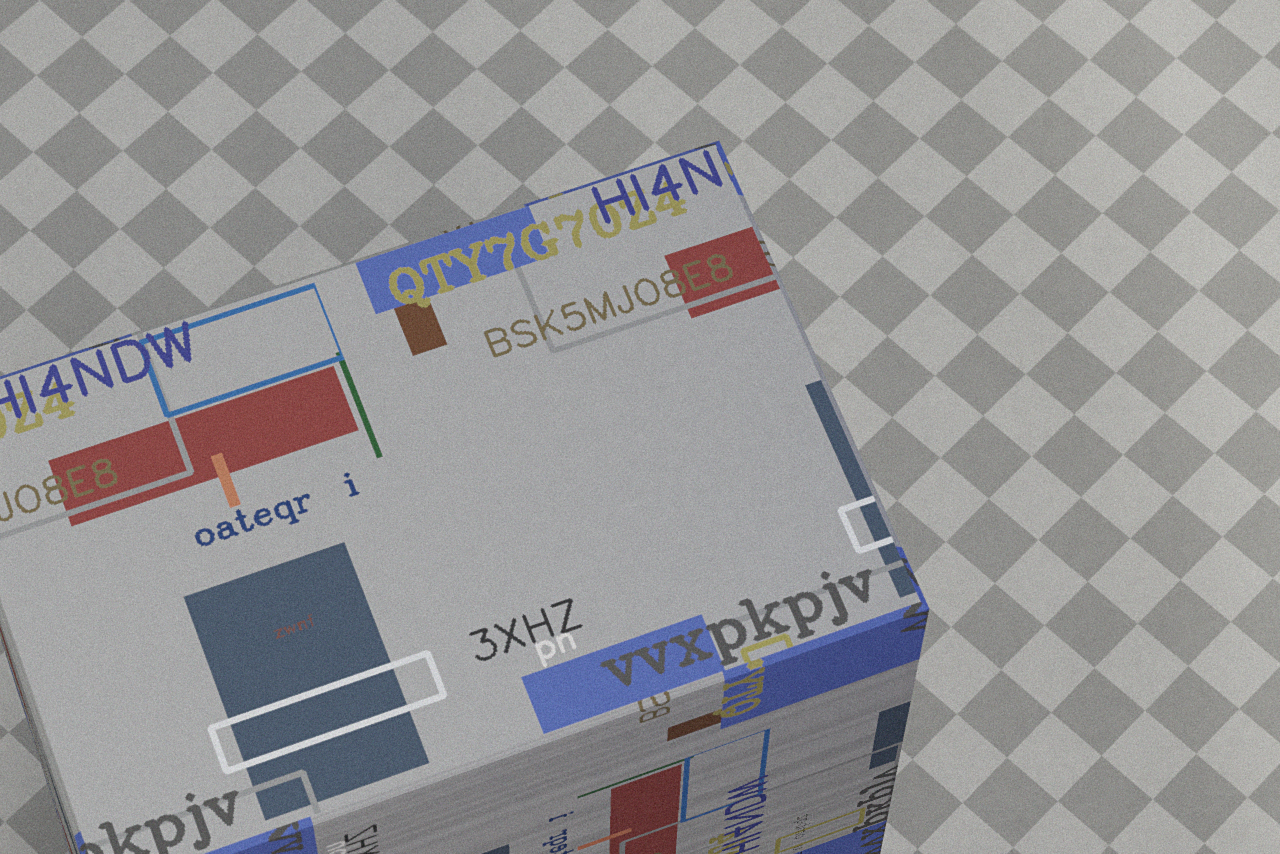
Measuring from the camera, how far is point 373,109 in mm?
670

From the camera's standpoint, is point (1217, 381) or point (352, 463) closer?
point (352, 463)

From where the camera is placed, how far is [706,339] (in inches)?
18.40

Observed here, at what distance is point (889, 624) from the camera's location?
454mm

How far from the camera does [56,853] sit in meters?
0.61

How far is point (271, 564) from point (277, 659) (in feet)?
0.04

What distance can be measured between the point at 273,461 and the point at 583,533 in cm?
3.6

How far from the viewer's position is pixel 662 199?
1.558 feet

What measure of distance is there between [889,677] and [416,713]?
5.7cm

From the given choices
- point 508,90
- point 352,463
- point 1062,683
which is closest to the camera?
point 352,463

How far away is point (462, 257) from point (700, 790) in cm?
6.8

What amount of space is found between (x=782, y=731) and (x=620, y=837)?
0.083ft

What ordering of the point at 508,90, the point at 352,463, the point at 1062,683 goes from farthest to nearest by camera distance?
the point at 508,90 > the point at 1062,683 > the point at 352,463

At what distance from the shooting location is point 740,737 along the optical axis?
468 millimetres

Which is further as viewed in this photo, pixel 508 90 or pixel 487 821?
pixel 508 90

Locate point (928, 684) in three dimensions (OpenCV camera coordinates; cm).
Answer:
(4.4, 3.9, 62.8)

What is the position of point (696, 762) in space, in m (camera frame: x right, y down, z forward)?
(0.006, 0.038, 0.470)

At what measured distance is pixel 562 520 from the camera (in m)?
0.46

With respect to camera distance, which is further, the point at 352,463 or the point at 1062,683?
the point at 1062,683

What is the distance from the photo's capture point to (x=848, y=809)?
1.657ft

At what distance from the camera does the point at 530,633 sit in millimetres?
451

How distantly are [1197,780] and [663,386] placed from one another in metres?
0.19

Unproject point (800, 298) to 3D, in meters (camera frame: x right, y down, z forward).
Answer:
(0.026, -0.020, 0.657)
